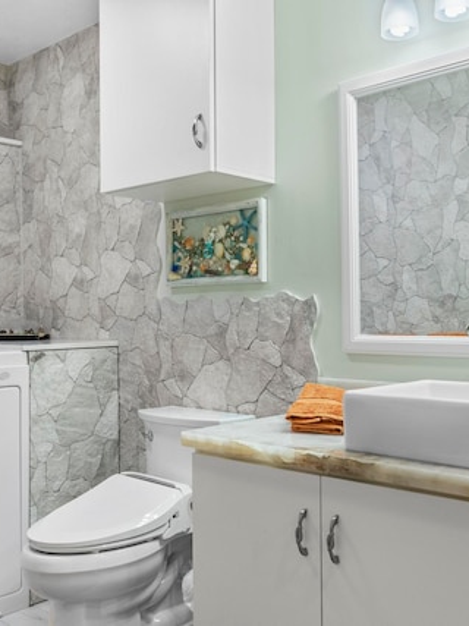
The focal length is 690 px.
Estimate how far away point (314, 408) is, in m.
1.826
